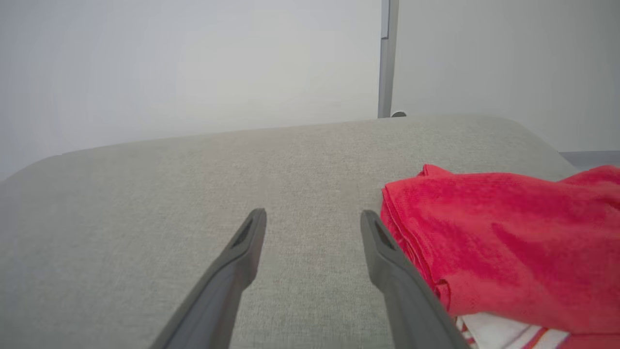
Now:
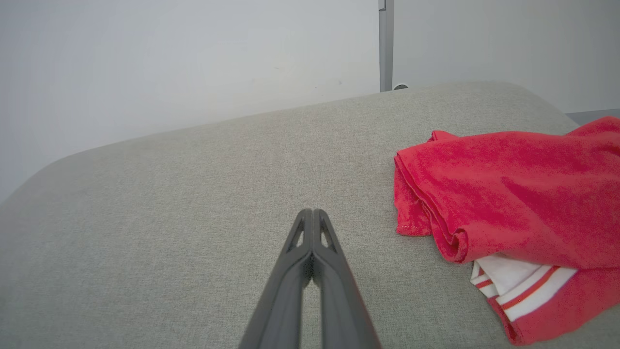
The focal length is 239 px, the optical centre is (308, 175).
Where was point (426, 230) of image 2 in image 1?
hidden
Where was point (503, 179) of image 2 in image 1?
[494, 225]
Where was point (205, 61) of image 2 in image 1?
[205, 72]
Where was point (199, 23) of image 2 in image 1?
[202, 36]
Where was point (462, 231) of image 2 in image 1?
[444, 283]
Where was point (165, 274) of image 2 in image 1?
[125, 296]
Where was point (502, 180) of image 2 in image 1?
[492, 226]
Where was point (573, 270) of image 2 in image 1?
[565, 334]
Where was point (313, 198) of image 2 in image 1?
[293, 226]
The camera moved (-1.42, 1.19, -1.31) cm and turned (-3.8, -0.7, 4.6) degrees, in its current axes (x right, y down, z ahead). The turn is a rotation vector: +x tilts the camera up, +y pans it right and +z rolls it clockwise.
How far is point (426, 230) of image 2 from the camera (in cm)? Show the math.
In image 1: hidden, so can't triangulate
Depth ≈ 21.3 cm
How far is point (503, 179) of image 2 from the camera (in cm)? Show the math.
In image 1: (494, 225)
Lens distortion: small
Corrected for the turn = (494, 225) rotated by (3.8, 0.7, -4.6) degrees = (500, 194)
Shift in y = 194 − 179 = 15 px
Pixels from centre = 194 − 175 = 19 px
Depth = (focal length × move down − pixels from centre × move ahead) / shift = (239 × 1.19 − 19 × (-1.31)) / 15 = (284.41 − (-24.89)) / 15 = 309.3 / 15 = 20.6 cm
